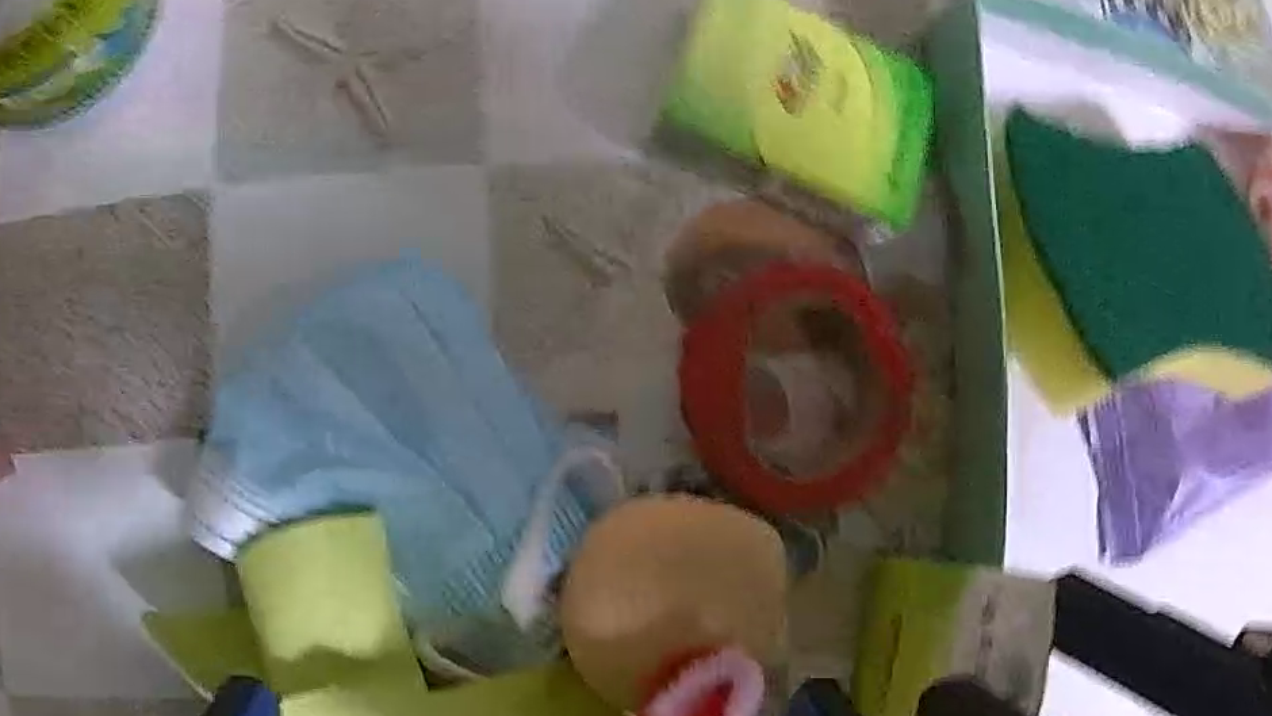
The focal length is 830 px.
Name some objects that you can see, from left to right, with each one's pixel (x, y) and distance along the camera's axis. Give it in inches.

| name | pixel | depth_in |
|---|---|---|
| blue face mask | [390, 394] | 6.7 |
| beige round sponge | [656, 582] | 6.6 |
| red tape roll | [713, 363] | 7.0 |

